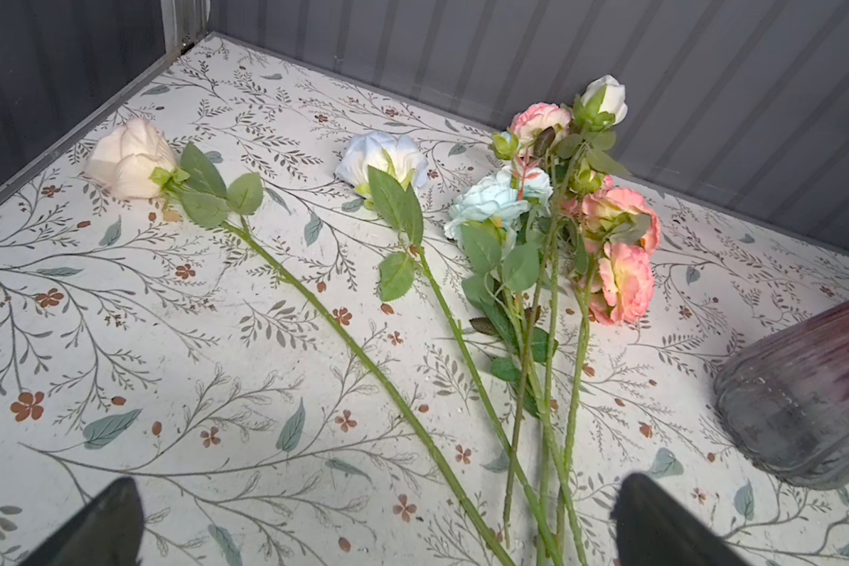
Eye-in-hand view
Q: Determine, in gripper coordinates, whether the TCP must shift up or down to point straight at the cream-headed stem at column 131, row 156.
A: down
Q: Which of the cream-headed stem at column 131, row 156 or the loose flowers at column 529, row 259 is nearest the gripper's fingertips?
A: the loose flowers
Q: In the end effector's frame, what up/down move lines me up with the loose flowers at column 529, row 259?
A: down 10.0 cm
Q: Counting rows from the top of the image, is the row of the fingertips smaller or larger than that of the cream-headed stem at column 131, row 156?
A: larger
